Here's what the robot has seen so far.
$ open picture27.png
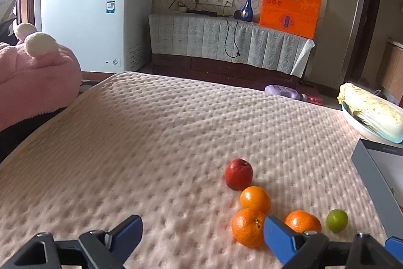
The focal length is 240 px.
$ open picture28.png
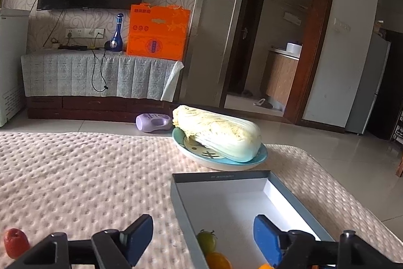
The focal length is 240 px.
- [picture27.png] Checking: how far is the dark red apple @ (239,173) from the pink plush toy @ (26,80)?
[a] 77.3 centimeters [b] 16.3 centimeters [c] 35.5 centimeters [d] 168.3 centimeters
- [c]
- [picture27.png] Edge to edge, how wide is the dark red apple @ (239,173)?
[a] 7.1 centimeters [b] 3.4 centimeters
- [b]
